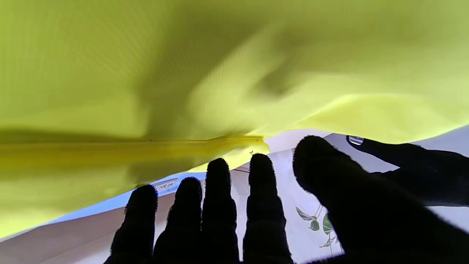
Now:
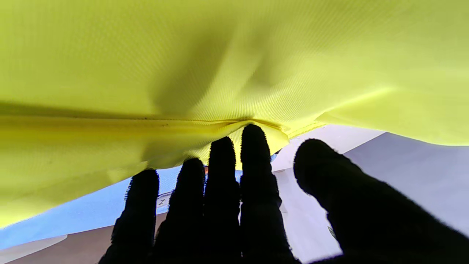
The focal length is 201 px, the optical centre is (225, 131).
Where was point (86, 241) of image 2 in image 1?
[65, 225]
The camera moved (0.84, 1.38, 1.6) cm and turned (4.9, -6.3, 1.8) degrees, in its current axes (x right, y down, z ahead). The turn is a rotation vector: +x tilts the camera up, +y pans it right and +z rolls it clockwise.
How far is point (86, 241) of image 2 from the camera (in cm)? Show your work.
In image 1: (65, 225)
Lens distortion: small
Corrected for the turn = (65, 225) rotated by (-4.9, 6.3, -1.8) degrees = (95, 243)
Shift in x = 95 - 86 = 9 px, too small to triangulate
Depth ~ 40.9 cm
